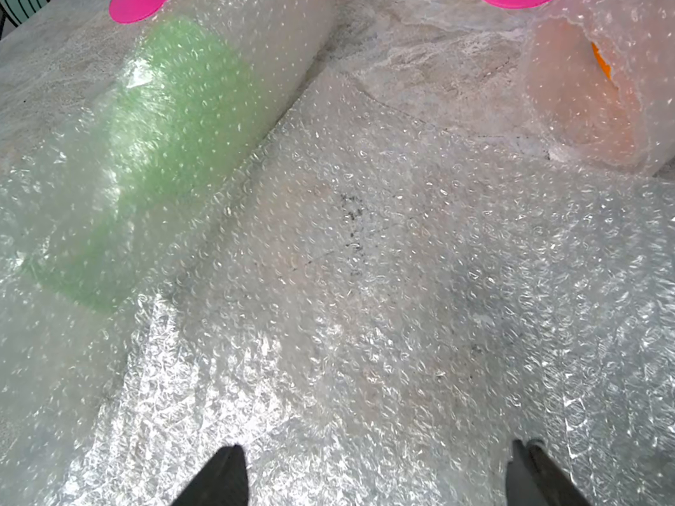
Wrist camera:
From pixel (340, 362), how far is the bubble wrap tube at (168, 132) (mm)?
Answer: 160 millimeters
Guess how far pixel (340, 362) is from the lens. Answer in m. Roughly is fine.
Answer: 0.24 meters
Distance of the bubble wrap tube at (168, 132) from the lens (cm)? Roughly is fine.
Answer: 26 centimeters
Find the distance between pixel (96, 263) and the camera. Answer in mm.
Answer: 240 millimeters
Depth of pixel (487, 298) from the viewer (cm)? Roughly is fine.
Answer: 23 centimeters
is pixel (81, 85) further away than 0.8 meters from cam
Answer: No
